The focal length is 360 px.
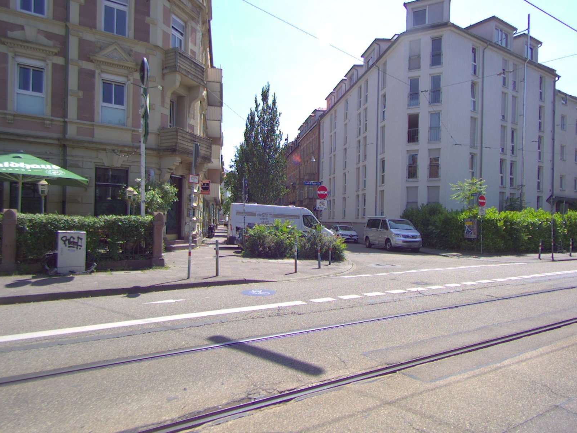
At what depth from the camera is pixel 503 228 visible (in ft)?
65.3

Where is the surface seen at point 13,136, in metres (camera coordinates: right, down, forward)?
(-10.34, -2.87, 12.99)

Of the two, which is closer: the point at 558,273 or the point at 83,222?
the point at 83,222

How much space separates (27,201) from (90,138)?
3352 millimetres

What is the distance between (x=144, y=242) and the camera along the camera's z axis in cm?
1062

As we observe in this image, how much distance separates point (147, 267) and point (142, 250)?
3.92ft

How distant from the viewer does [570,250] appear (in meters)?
21.8

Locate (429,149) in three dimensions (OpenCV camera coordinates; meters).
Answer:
(10.57, -4.80, 27.07)

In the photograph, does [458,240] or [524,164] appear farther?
[524,164]

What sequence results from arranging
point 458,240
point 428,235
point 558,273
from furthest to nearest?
point 428,235 > point 458,240 > point 558,273

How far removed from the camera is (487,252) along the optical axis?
1864 cm

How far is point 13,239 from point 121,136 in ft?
23.8

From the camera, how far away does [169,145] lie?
15280 mm

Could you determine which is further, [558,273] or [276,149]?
[276,149]

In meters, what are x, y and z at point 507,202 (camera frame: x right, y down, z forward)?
(18.20, -1.11, 30.17)

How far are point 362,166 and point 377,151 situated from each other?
13.1 feet

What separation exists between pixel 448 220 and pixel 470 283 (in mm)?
13894

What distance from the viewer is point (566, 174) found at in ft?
122

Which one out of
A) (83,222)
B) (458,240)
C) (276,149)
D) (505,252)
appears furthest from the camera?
(276,149)

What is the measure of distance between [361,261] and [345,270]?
313cm

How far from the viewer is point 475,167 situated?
94.2ft

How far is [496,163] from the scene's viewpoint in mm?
30378

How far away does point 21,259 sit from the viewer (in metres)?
8.40
